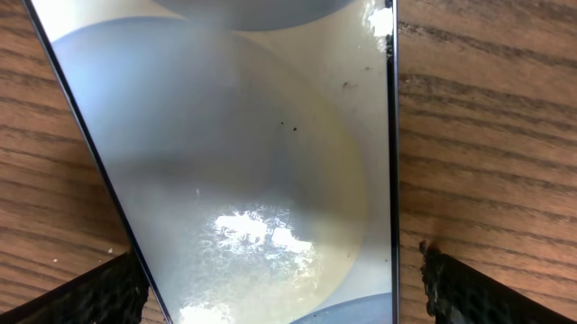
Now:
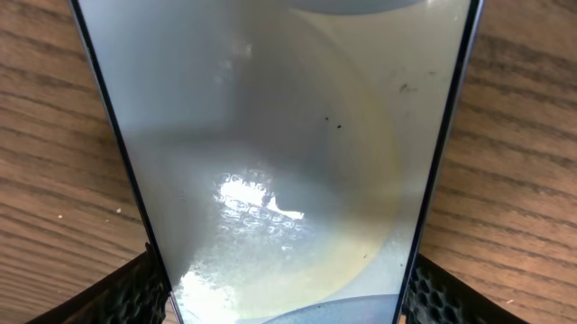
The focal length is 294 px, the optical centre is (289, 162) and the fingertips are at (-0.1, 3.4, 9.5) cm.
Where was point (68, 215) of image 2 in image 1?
[62, 259]
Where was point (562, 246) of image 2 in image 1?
[530, 257]
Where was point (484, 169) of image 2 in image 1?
[442, 189]
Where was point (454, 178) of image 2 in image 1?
[417, 200]
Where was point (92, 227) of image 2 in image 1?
[85, 268]
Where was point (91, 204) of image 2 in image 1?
[84, 247]
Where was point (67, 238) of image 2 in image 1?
[62, 281]
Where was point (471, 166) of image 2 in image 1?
[430, 188]
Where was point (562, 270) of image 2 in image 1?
[536, 281]
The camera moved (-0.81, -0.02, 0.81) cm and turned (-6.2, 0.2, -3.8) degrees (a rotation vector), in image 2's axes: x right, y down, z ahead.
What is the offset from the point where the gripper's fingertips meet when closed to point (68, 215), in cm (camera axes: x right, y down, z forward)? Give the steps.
Same point in image 1: (62, 259)
Lens distortion: small
Corrected for the turn = (62, 259) rotated by (6.2, -0.2, 3.8) degrees = (62, 210)
Disparity in x = 62 - 68 = -6 px, too small to triangulate
Estimated depth: about 9.1 cm
Right of the camera = (x - centre x) * depth / focal length = (68 - 289) * 9.1 / 294 = -6.8 cm
Down from the camera = (y - centre y) * depth / focal length = (215 - 162) * 9.1 / 294 = 1.6 cm
Offset = (right, down, depth) - fingertips = (-6.8, 1.6, 9.1) - (-0.1, 3.4, 9.5) = (-6.7, -1.8, -0.4) cm
Would the fingertips close on that exact spot? no
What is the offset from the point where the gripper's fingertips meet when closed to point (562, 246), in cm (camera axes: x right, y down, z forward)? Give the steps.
Same point in image 1: (530, 257)
Lens distortion: small
Corrected for the turn = (530, 257) rotated by (6.2, -0.2, 3.8) degrees = (515, 238)
Disparity in x = 515 - 562 = -47 px
Pixels from centre = 515 - 289 = 226 px
Depth = (focal length * move right - pixels from centre * move ahead) / disparity = (294 * (-0.81) - 226 * 0.81) / (-47) = (-238.14 - 183.06) / (-47) = -421.2 / (-47) = 9.0 cm
Right of the camera = (x - centre x) * depth / focal length = (562 - 289) * 9.0 / 294 = 8.4 cm
Down from the camera = (y - centre y) * depth / focal length = (246 - 162) * 9.0 / 294 = 2.6 cm
Offset = (right, down, depth) - fingertips = (8.4, 2.6, 9.0) - (-0.1, 3.4, 9.5) = (8.5, -0.8, -0.5) cm
Would the fingertips close on that exact spot? no
